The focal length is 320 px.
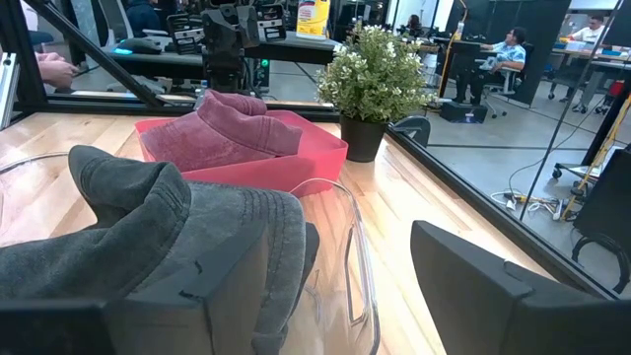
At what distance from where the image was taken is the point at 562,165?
302.3 cm

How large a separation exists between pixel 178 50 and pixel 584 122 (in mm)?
6206

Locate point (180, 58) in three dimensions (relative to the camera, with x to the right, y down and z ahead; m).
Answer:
(-0.393, -0.363, 0.943)

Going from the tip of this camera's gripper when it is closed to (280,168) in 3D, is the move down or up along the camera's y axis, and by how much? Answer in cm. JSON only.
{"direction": "up", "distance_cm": 3.4}

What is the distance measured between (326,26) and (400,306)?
1072 mm

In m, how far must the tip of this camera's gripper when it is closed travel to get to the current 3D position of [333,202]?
0.336

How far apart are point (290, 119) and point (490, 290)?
49.3 cm

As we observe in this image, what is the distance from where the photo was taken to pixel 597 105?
470.2cm

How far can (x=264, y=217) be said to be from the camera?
0.694 ft

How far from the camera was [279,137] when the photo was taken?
1.359 feet

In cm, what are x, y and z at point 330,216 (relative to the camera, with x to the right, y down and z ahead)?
(2.3, 4.6, 41.4)

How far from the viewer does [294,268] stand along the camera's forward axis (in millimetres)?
201

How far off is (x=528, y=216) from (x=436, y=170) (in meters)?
2.222

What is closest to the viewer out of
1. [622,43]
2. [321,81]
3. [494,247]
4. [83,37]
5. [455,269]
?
[455,269]

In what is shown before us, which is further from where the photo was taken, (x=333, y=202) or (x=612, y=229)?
(x=612, y=229)

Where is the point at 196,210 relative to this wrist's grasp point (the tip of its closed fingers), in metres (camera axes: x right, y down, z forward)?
(-0.084, 0.000, 0.092)

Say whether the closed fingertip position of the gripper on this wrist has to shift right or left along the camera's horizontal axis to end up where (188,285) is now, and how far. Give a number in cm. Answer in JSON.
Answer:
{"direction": "left", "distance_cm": 3.5}

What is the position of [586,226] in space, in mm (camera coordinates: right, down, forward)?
(1701, 285, 1965)

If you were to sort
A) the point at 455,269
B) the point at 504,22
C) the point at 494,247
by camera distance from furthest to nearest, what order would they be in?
the point at 504,22
the point at 494,247
the point at 455,269

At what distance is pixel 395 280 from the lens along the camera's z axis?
1.064 ft

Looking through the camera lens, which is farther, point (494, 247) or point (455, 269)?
point (494, 247)

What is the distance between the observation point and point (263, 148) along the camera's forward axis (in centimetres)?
40.4

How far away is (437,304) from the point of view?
0.088m

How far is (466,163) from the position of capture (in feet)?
10.200

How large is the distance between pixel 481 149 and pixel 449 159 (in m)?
0.639

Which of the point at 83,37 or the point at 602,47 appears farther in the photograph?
the point at 602,47

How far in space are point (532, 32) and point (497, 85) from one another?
81.8cm
